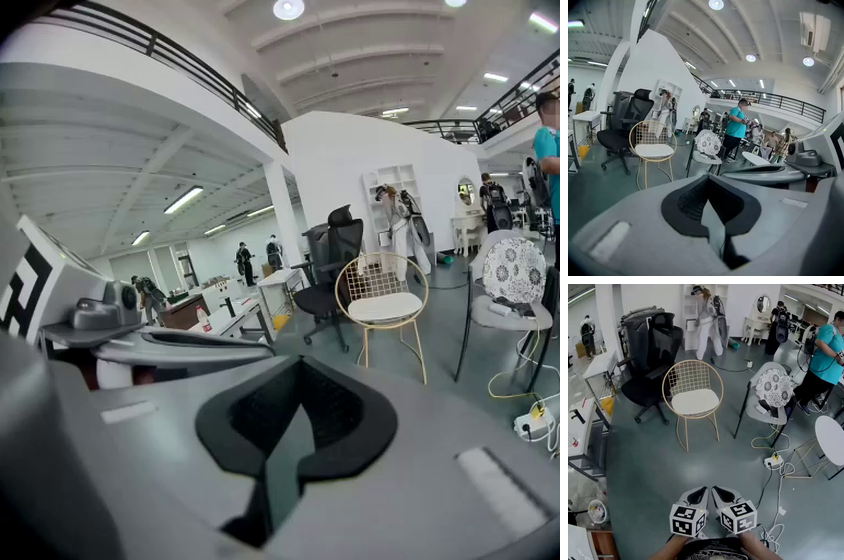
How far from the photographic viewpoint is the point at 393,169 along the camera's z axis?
7.233 feet

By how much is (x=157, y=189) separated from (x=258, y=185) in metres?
2.181

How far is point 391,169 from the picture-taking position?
2214 millimetres

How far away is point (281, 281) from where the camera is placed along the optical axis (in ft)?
7.240

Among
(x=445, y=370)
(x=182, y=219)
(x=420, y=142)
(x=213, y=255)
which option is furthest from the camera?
(x=213, y=255)

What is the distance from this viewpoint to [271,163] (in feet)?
7.918

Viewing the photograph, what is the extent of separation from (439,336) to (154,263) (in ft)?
22.446

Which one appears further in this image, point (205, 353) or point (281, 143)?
point (281, 143)

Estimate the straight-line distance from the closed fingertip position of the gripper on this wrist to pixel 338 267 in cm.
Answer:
99.1

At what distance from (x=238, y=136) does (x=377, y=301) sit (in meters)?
2.265

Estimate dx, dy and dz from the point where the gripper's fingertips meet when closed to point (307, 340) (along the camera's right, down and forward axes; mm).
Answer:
(237, 503, 1325)

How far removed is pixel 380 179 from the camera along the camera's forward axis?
2.373 metres

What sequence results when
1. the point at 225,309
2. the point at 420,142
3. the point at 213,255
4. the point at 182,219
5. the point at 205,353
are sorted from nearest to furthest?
1. the point at 205,353
2. the point at 225,309
3. the point at 420,142
4. the point at 182,219
5. the point at 213,255

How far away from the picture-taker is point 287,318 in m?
2.217

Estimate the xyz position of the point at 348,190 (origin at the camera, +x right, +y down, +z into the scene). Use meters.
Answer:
(1.284, -1.735, 2.768)

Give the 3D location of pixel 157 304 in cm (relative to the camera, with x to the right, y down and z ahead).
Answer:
(-223.2, 44.9, 271.2)

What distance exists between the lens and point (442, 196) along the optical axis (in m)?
1.953

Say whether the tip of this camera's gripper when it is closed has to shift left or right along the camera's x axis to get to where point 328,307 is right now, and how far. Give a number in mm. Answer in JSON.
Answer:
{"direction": "right", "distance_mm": 338}

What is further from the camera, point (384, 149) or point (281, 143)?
point (281, 143)

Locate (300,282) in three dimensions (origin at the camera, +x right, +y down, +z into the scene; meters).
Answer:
(0.336, 0.046, 2.738)

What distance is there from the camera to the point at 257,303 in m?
1.620

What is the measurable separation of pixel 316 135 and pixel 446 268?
352.1 cm

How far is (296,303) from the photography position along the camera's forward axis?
54.83 inches

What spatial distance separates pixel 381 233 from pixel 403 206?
0.595 m

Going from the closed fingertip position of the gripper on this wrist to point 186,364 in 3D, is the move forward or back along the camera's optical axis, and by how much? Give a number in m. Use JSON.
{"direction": "back", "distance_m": 0.040}

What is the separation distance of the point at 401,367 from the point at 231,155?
3397 mm

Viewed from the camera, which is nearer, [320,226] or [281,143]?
[320,226]
